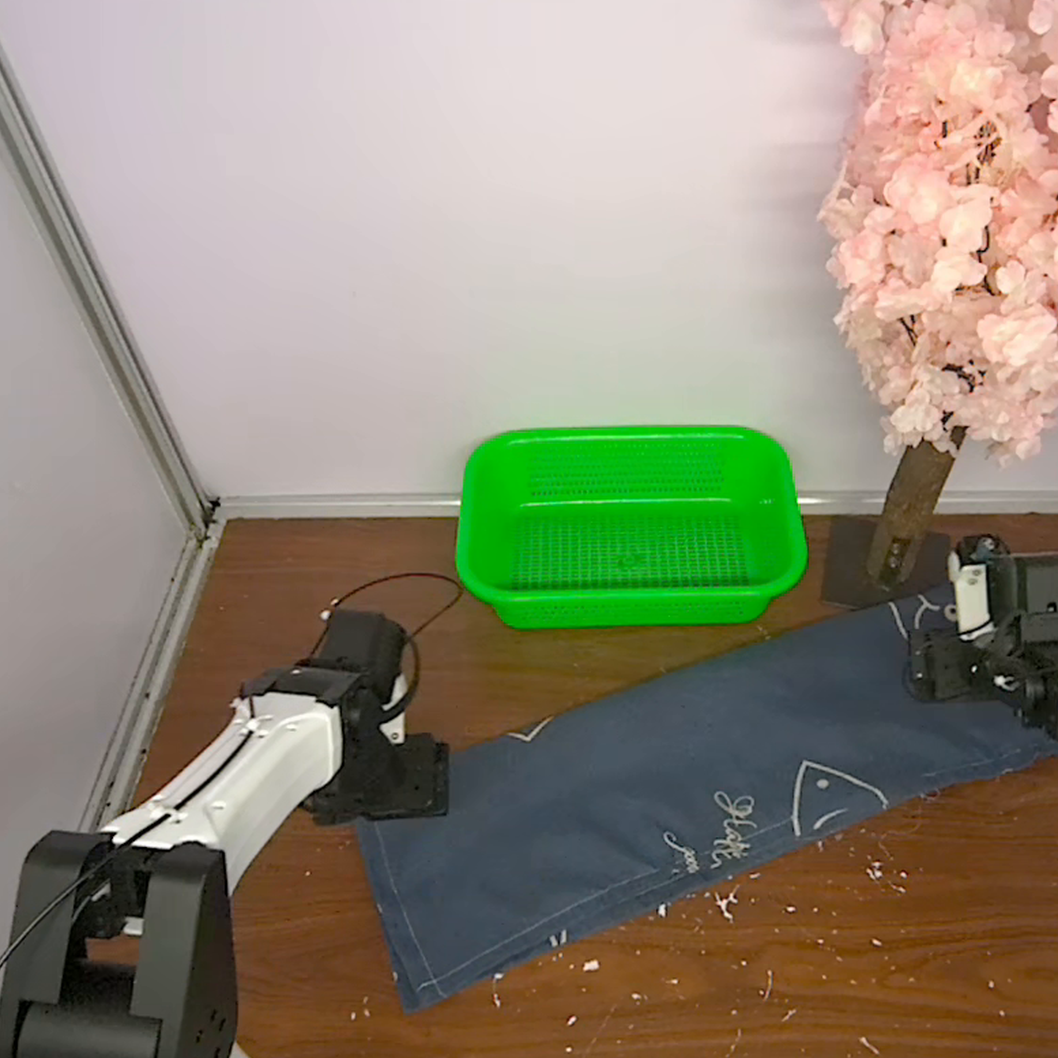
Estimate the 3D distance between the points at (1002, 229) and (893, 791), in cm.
51.4
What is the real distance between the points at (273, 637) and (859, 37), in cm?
83.7
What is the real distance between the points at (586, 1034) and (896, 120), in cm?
78.1
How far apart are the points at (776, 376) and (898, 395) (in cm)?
21.5
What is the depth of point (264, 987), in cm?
86.7
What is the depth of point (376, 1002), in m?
0.859
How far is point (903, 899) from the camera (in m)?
0.912
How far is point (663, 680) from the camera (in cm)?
105.9
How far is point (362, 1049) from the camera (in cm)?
83.2
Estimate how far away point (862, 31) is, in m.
0.712
